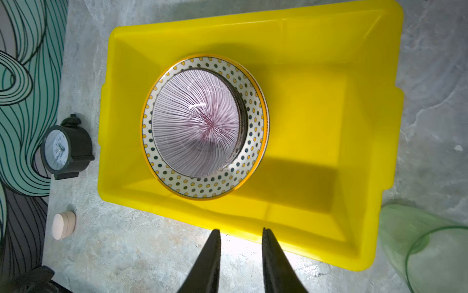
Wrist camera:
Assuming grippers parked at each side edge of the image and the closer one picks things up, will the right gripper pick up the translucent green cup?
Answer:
Yes.
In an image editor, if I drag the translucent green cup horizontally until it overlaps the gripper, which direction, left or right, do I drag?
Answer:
Left.
